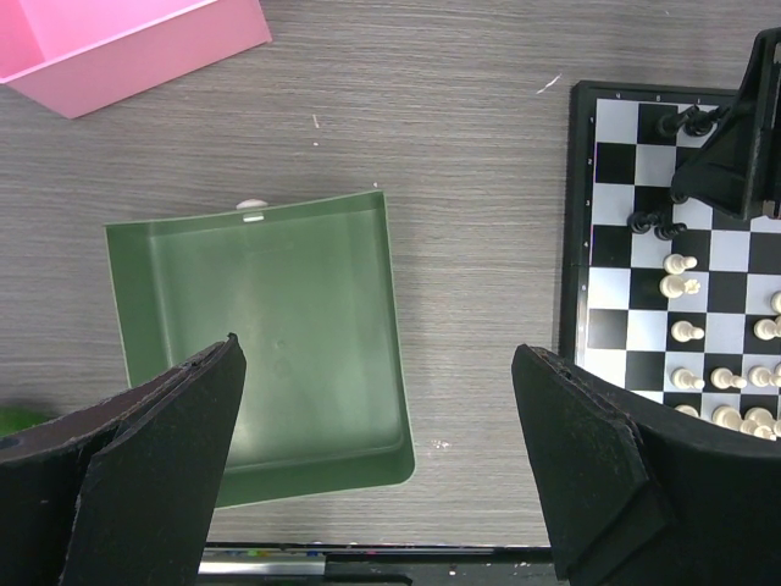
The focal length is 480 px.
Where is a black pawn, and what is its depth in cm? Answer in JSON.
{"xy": [665, 232], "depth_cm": 35.9}
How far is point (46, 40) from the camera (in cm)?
36.0
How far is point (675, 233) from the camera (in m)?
0.353
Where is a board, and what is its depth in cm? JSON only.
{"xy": [616, 316], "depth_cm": 36.8}
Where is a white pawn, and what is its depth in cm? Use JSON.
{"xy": [676, 263], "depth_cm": 36.0}
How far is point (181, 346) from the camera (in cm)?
36.8
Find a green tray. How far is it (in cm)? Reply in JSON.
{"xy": [291, 277], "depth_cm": 37.2}
